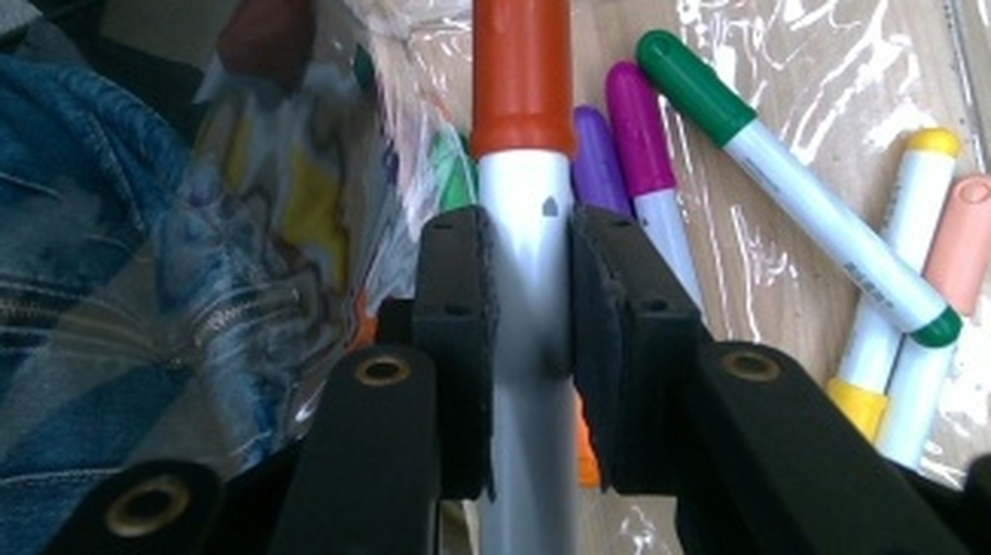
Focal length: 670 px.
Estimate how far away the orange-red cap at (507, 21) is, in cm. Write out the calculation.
True span ~ 1.7 cm
Endpoints: (474, 21), (568, 21)
Span in pixels = 568 - 474 = 94 px
Distance = focal length * true span / span in pixels = 670 * 1.7 / 94 = 12.1 cm
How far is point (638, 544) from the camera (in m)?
0.238
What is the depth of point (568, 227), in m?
0.109
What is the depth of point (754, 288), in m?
0.234
